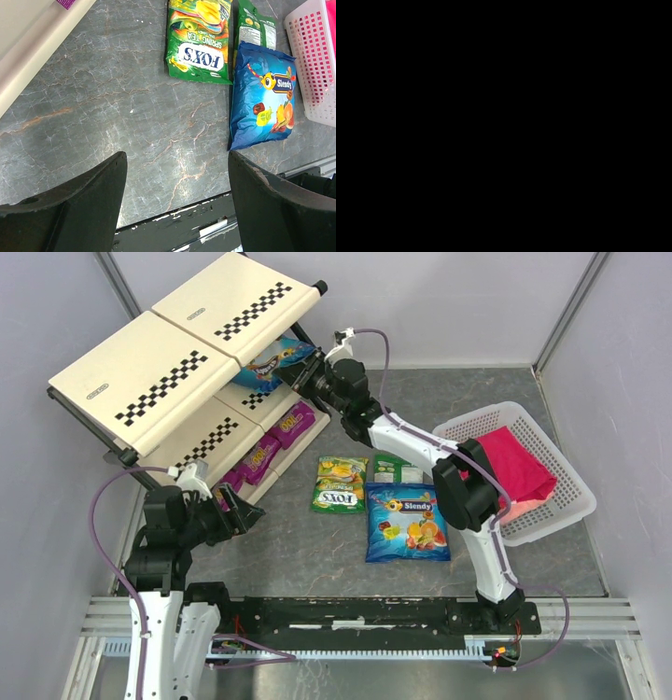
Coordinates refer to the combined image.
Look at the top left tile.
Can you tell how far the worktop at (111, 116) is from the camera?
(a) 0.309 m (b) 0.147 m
a

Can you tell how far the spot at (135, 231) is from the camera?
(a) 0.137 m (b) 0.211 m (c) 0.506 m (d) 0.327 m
d

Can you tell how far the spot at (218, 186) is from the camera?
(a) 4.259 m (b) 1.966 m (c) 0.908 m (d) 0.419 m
d

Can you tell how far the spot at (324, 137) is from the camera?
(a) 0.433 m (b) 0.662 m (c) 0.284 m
b

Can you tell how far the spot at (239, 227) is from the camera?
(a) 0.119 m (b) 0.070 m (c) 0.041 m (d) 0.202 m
a

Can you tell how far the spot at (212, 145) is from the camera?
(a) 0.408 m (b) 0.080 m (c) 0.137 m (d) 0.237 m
a

